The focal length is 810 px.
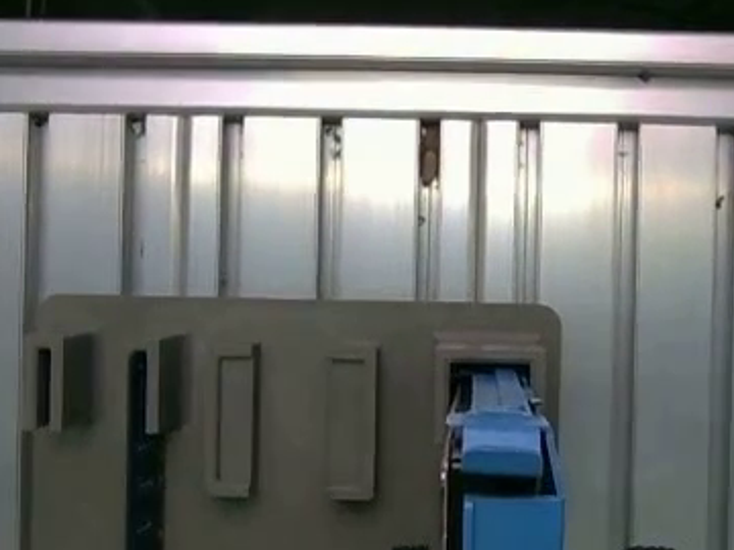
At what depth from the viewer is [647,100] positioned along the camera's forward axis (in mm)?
313

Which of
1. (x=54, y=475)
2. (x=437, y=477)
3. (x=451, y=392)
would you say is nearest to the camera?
(x=451, y=392)

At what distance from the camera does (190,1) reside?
118.8 centimetres

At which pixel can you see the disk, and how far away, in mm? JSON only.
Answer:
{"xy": [508, 532], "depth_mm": 163}

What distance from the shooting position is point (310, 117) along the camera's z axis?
1.089 ft

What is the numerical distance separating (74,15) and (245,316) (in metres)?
1.04

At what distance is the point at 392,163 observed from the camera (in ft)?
1.07

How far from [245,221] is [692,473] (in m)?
0.21

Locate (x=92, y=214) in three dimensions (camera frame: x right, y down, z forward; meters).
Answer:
(-0.110, -0.024, 0.344)

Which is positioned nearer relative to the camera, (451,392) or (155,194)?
(451,392)

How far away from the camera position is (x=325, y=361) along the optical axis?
1.046 ft

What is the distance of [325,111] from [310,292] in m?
0.07

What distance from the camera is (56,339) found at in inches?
12.34

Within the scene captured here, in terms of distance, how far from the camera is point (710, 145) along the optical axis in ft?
1.02

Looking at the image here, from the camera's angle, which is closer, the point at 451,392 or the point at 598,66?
the point at 451,392

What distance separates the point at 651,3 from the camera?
108.9cm

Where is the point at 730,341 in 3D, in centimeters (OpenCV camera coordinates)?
(14.6, 2.7, 30.9)

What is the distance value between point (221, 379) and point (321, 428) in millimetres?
42
